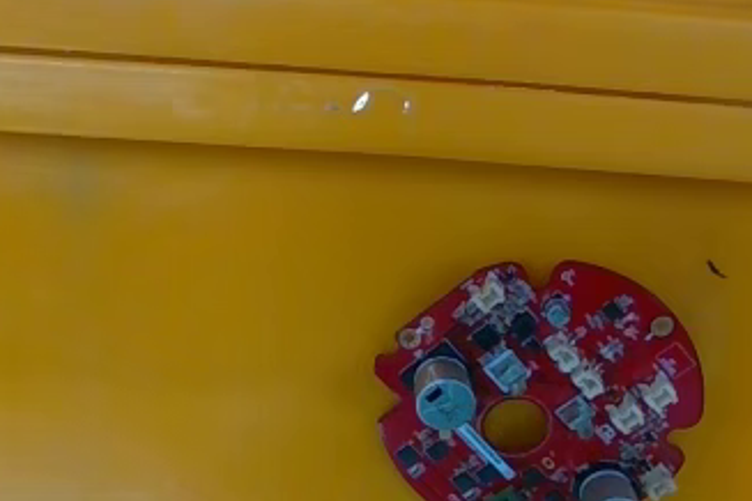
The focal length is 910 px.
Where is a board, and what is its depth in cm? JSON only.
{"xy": [536, 401], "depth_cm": 26.0}
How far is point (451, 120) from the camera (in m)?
0.18
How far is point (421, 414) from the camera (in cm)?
24.8
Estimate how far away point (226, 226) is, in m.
0.25
